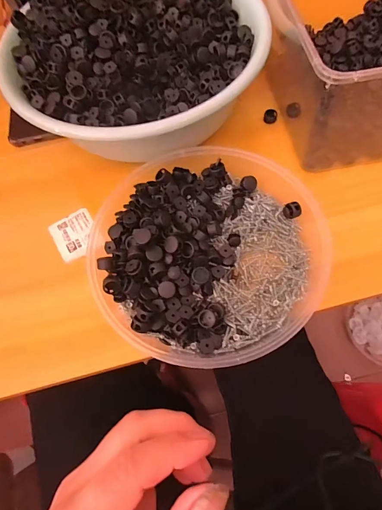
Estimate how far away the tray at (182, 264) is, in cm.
33.4
